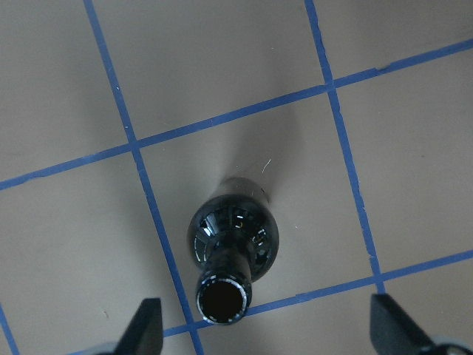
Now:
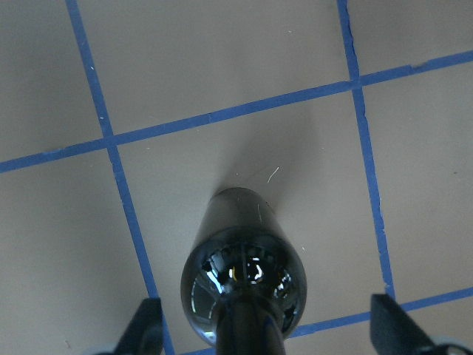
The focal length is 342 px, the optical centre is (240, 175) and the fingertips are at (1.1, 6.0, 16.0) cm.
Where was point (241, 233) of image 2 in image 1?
[229, 200]
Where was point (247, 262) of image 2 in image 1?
[233, 219]
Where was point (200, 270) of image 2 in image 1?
[199, 228]
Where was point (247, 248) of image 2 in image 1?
[233, 210]
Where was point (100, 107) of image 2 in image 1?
[125, 118]
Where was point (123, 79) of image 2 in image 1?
[141, 95]
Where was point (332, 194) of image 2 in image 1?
[317, 180]
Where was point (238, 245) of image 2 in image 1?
[226, 207]
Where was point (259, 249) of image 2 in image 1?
[243, 211]
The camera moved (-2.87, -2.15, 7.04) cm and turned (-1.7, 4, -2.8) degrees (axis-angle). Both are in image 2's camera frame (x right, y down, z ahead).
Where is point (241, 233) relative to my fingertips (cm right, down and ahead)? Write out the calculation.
In image 1: (229, 200)
Lens distortion: small
With the camera's turn undone = (229, 200) rotated by (1.7, -4, 2.8) degrees = (204, 189)
Disparity in y = 189 - 233 = -44 px
Pixels from centre = 189 - 175 = 14 px
Depth = (focal length × move down - pixels from centre × move ahead) / disparity = (342 × (-2.15) - 14 × 7.04) / (-44) = (-735.3 - 98.56) / (-44) = -833.86 / (-44) = 19.0 cm
Right of the camera = (x - centre x) × depth / focal length = (241 - 240) × 19.0 / 342 = 0.1 cm
Down from the camera = (y - centre y) × depth / focal length = (233 - 175) × 19.0 / 342 = 3.2 cm
Offset = (right, down, depth) - fingertips = (0.1, 3.2, 19.0) - (1.1, 6.0, 16.0) = (-1.0, -2.8, 3.0) cm
Is that point where the fingertips would close? no
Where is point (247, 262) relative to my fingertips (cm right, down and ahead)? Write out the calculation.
In image 1: (233, 219)
Lens distortion: small
With the camera's turn undone = (233, 219) rotated by (1.7, -4, 2.8) degrees = (207, 208)
Disparity in y = 208 - 262 = -54 px
Pixels from centre = 208 - 175 = 33 px
Depth = (focal length × move down - pixels from centre × move ahead) / disparity = (342 × (-2.15) - 33 × 7.04) / (-54) = (-735.3 - 232.32) / (-54) = -967.62 / (-54) = 17.9 cm
Right of the camera = (x - centre x) × depth / focal length = (247 - 240) × 17.9 / 342 = 0.4 cm
Down from the camera = (y - centre y) × depth / focal length = (262 - 175) × 17.9 / 342 = 4.6 cm
Offset = (right, down, depth) - fingertips = (0.4, 4.6, 17.9) - (1.1, 6.0, 16.0) = (-0.7, -1.4, 1.9) cm
Is that point where the fingertips would close? no
